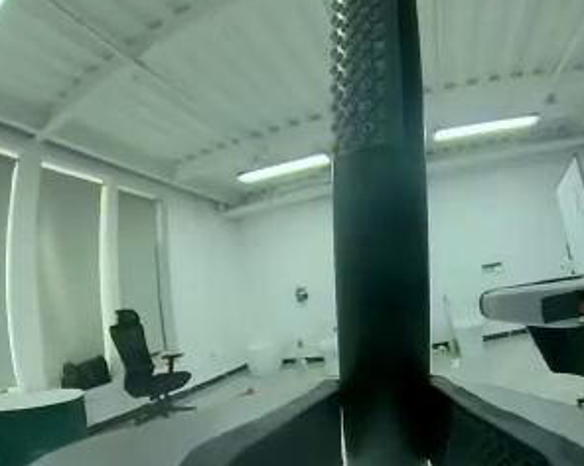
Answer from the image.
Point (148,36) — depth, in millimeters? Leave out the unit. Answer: 1888
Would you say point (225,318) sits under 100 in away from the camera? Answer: No
